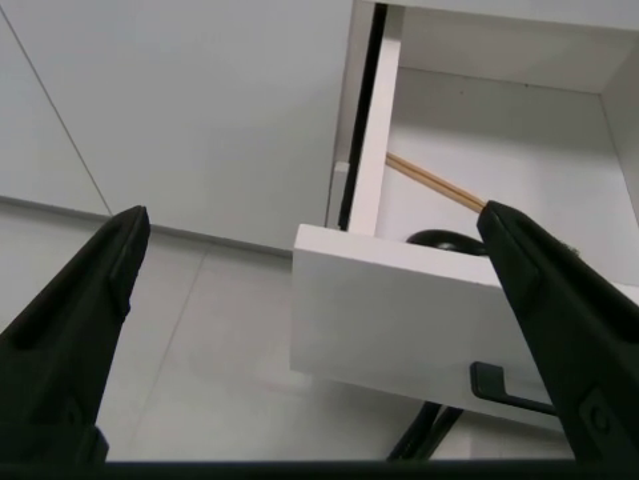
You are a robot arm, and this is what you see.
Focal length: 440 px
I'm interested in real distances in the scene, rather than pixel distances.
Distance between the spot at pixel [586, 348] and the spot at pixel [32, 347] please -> 11 cm
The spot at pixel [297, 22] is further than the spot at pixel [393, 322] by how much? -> 15 cm
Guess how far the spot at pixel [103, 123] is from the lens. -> 59 cm
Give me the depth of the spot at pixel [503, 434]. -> 65 cm
